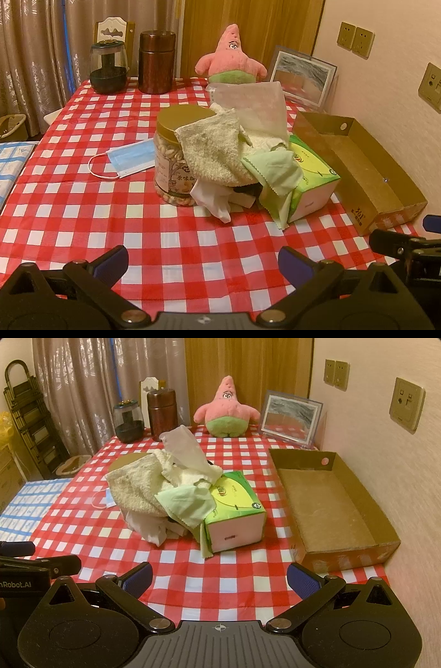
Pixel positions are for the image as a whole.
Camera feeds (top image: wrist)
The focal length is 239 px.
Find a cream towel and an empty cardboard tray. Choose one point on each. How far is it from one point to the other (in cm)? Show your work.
Cream towel: pixel (216, 151), depth ≈ 30.4 cm
Empty cardboard tray: pixel (366, 167), depth ≈ 50.7 cm
Gap across the image ≈ 40.5 cm
Depth gap = 50.7 − 30.4 = 20.3 cm
Straight-line distance = √(gap across the image² + depth gap²) = √(40.5² + 20.3²) = 45.3 cm
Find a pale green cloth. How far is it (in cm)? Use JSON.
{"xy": [277, 173], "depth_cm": 31.2}
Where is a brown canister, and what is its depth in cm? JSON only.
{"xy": [156, 62], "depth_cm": 61.6}
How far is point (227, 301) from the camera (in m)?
0.274
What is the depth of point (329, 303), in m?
0.060
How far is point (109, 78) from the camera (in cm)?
62.2
